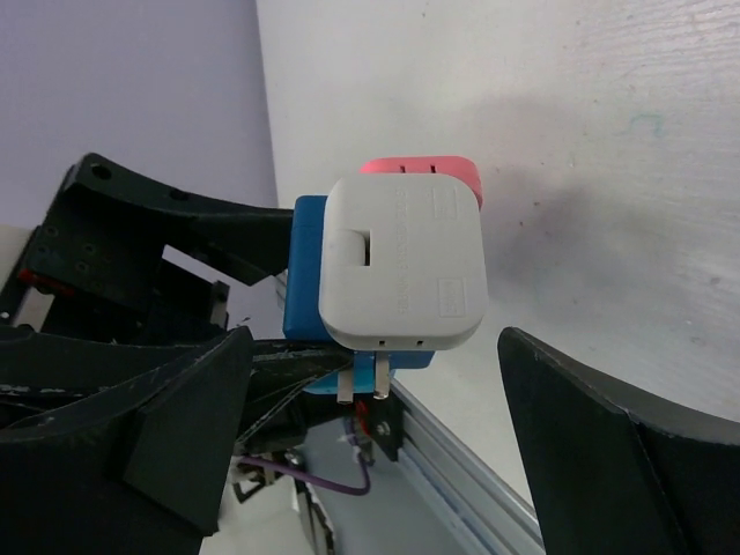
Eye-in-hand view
Q1. Determine the 3D coordinates of the blue cube socket in the camera frame, defined as x right, y down, z forward, and express them in cm.
A1. [-2.8, 1.4, 16.4]

Q2. Estimate where the white plug is relative to the camera in 3D, returning x, y, z in cm with axes x right, y down, z forward.
A2. [0.9, 0.1, 15.0]

